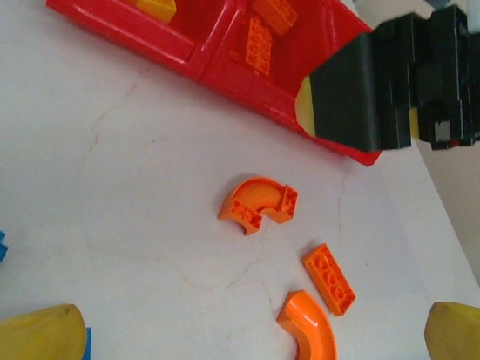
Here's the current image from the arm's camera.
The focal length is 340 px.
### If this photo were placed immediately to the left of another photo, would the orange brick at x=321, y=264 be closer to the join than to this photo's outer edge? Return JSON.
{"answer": "yes"}

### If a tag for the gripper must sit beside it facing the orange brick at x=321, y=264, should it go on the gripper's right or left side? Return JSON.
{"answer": "right"}

